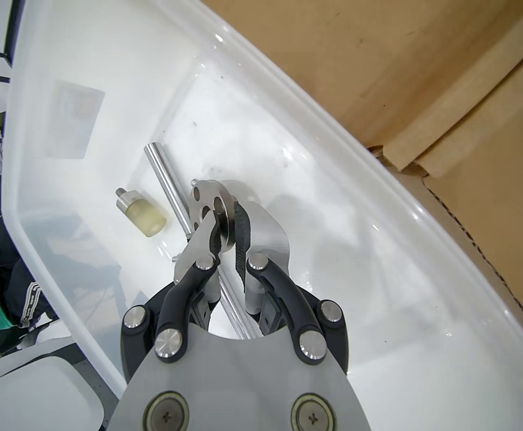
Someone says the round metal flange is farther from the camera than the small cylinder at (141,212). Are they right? No.
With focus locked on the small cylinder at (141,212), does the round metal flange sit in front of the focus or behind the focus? In front of the focus.
